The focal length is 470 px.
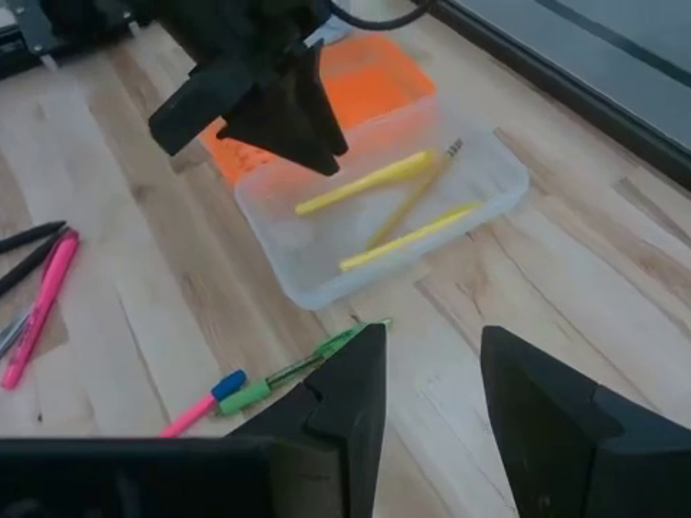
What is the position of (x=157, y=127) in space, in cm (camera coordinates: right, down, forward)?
(-9.4, -6.7, 24.7)

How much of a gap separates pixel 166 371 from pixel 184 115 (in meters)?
0.20

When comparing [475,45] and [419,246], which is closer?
[419,246]

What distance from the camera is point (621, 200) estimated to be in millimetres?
383

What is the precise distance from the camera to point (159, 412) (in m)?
0.34

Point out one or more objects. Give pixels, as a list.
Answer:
- clear plastic tray (403,229)

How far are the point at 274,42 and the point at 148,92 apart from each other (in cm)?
31.7

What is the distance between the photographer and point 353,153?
0.43 metres

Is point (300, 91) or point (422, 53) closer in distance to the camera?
point (300, 91)

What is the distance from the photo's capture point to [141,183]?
0.47 m

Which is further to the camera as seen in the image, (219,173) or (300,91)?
(219,173)

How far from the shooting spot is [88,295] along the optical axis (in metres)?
0.40

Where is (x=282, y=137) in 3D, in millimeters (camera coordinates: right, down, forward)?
(-39, -78, 305)

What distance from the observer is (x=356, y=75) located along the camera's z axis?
51.4 centimetres

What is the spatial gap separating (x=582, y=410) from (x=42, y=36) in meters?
0.72

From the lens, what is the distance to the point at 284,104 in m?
0.29

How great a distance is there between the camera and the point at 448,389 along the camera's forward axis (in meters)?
0.32

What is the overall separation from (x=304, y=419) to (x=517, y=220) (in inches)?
14.22
